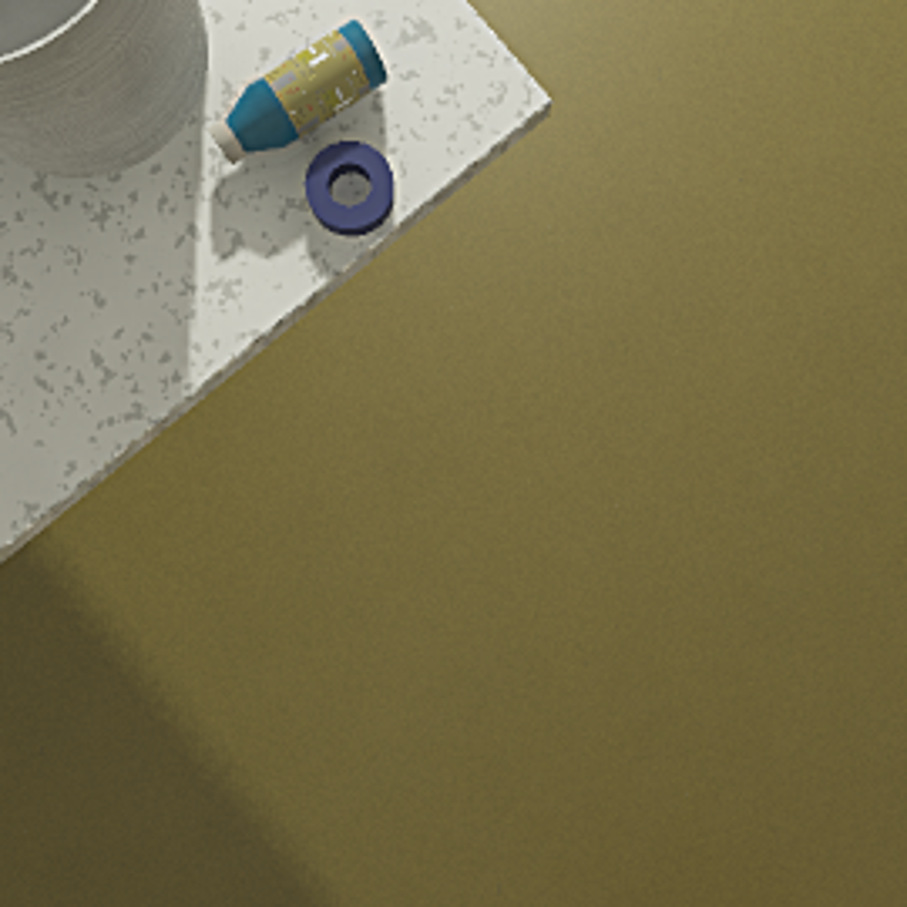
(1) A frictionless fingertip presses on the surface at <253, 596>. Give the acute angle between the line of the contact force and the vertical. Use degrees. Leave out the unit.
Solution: 0
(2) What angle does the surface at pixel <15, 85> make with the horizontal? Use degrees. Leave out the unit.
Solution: 86
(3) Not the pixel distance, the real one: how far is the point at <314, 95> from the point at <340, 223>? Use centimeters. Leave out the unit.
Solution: 9
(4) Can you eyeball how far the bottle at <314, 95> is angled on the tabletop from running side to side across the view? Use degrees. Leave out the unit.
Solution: 34
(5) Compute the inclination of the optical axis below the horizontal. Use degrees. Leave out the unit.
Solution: 86
